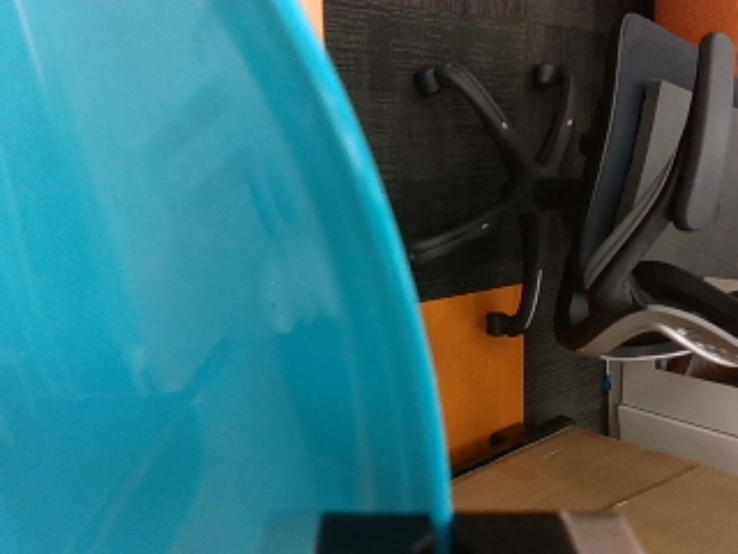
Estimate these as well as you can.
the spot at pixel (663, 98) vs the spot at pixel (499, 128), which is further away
Looking at the spot at pixel (663, 98) and the spot at pixel (499, 128), the one further back is the spot at pixel (499, 128).
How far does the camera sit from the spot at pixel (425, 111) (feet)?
Seen from the camera, the spot at pixel (425, 111) lies at a depth of 4.7 ft.
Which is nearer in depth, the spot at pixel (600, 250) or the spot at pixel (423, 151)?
The spot at pixel (600, 250) and the spot at pixel (423, 151) differ in depth, and the closer of them is the spot at pixel (600, 250).
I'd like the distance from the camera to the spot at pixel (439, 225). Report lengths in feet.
From the look of it, the spot at pixel (439, 225) is 4.9 ft from the camera.
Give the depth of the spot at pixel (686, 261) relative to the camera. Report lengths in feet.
The camera is separated from the spot at pixel (686, 261) by 4.1 ft.
